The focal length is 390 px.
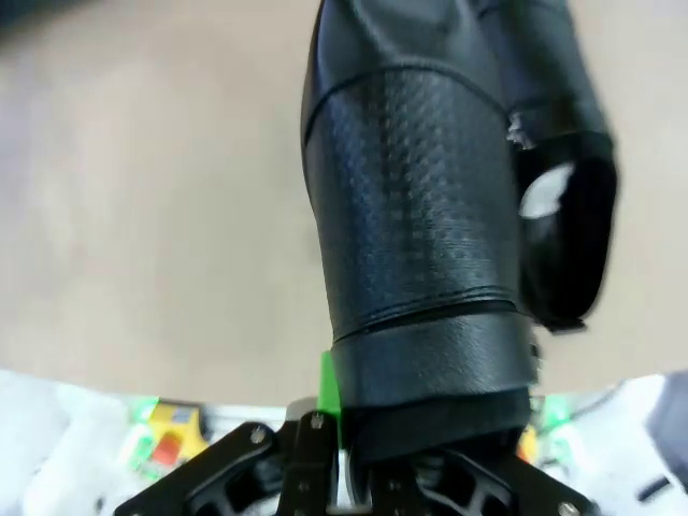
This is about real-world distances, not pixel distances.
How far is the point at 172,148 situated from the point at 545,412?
1.888ft

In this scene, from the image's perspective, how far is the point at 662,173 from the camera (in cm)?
25.2

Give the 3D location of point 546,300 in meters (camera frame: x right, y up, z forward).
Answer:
(0.118, -0.020, 0.206)

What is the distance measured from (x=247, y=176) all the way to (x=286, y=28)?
112 millimetres

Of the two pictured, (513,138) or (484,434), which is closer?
(484,434)

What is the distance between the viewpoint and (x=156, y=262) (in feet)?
1.003

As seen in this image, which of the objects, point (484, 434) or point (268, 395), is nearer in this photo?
point (484, 434)

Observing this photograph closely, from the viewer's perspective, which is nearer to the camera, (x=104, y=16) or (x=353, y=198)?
(x=353, y=198)

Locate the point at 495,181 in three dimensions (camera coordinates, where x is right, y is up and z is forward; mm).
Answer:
(40, 23, 97)

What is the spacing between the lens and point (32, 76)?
0.802 feet

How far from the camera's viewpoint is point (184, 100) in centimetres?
25.6

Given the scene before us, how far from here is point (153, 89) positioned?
0.831 ft

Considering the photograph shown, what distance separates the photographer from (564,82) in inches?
7.02

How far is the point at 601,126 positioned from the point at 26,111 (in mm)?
449

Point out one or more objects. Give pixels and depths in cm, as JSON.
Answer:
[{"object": "shoe", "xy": [414, 194], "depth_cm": 9.1}]

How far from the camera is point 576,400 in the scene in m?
0.486

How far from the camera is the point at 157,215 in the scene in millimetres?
290

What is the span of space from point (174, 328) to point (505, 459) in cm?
31.2
